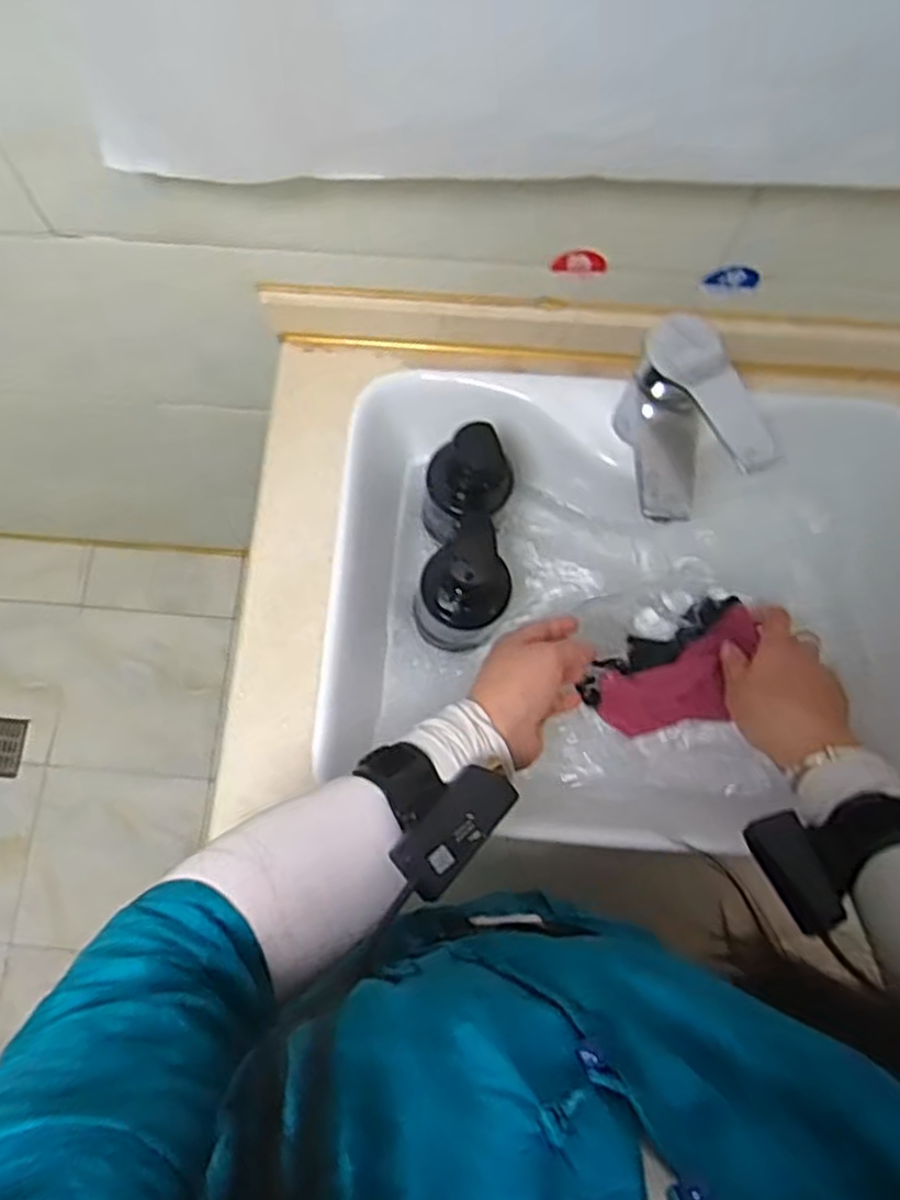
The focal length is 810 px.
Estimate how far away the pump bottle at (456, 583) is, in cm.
62.0
